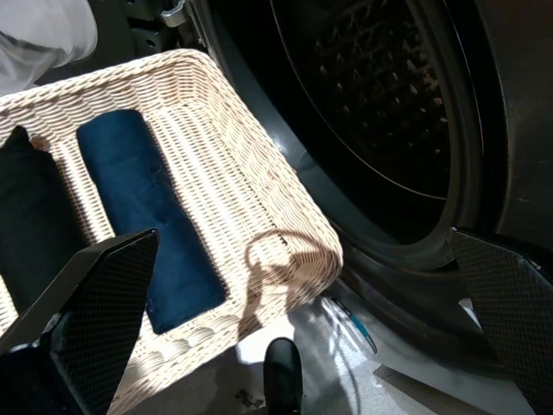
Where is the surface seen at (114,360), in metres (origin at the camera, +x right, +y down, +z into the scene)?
(-0.038, 0.037, 0.078)

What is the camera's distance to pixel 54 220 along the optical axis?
339 millimetres

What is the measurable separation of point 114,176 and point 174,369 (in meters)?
0.205

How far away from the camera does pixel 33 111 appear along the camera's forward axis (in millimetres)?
357

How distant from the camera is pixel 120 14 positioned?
1.127 ft

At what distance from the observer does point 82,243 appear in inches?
13.82

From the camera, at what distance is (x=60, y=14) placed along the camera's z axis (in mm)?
343

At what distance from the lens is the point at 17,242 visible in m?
0.315

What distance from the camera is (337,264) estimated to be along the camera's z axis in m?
0.334

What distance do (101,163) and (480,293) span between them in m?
0.372

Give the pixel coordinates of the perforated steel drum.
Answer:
(380,96)

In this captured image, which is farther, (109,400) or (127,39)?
(127,39)

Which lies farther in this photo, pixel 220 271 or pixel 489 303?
pixel 220 271

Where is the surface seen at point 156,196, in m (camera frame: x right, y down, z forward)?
(-0.129, -0.010, 0.367)

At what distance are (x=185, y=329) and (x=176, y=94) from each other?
0.920ft

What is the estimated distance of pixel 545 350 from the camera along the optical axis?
0.071 meters

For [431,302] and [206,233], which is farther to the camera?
[206,233]
